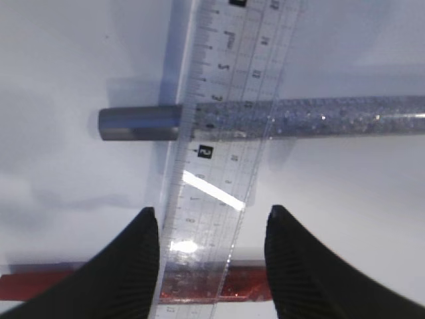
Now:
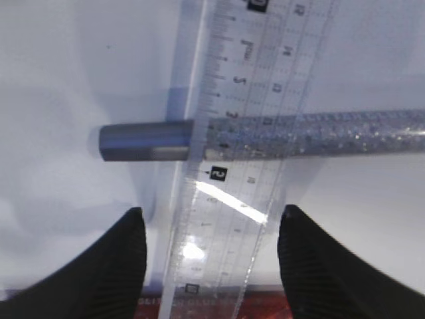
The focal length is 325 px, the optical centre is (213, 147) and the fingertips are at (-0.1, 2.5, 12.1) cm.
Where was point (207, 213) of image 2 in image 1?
[195, 188]
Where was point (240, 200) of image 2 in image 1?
[225, 176]
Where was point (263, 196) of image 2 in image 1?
[245, 173]
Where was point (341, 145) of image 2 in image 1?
[314, 127]
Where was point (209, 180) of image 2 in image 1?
[197, 158]
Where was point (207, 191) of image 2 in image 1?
[195, 168]
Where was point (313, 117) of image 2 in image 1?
[289, 101]
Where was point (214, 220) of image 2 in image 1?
[201, 194]
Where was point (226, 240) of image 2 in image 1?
[212, 213]
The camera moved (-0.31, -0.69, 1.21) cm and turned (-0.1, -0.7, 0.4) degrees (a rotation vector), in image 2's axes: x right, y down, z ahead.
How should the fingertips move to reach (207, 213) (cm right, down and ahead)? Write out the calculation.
Same point in image 1: (195, 188)
Lens distortion: small
Corrected for the turn = (195, 188) rotated by (0.1, 0.7, -0.4) degrees = (199, 188)
Shift in y = 188 - 213 = -25 px
Pixels from centre = 188 - 147 = 41 px
Depth = (focal length * move down - pixels from centre * move ahead) / shift = (325 * (-0.69) - 41 * 1.21) / (-25) = (-224.25 - 49.61) / (-25) = -273.86 / (-25) = 11.0 cm
Right of the camera = (x - centre x) * depth / focal length = (207 - 213) * 11.0 / 325 = -0.2 cm
Down from the camera = (y - centre y) * depth / focal length = (213 - 147) * 11.0 / 325 = 2.2 cm
From the fingertips = (right, down, depth) - fingertips = (-0.2, 2.2, 11.0) - (-0.1, 2.5, 12.1) = (-0.1, -0.3, -1.1) cm
Between the fingers? yes
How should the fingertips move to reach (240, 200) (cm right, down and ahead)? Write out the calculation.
Same point in image 1: (225, 176)
Lens distortion: small
Corrected for the turn = (225, 176) rotated by (0.1, 0.7, -0.4) degrees = (229, 175)
Shift in y = 175 - 200 = -25 px
Pixels from centre = 175 - 147 = 28 px
Depth = (focal length * move down - pixels from centre * move ahead) / shift = (325 * (-0.69) - 28 * 1.21) / (-25) = (-224.25 - 33.88) / (-25) = -258.13 / (-25) = 10.3 cm
Right of the camera = (x - centre x) * depth / focal length = (240 - 213) * 10.3 / 325 = 0.9 cm
Down from the camera = (y - centre y) * depth / focal length = (200 - 147) * 10.3 / 325 = 1.7 cm
From the fingertips = (right, down, depth) - fingertips = (0.9, 1.7, 10.3) - (-0.1, 2.5, 12.1) = (1.0, -0.8, -1.8) cm
Between the fingers? maybe
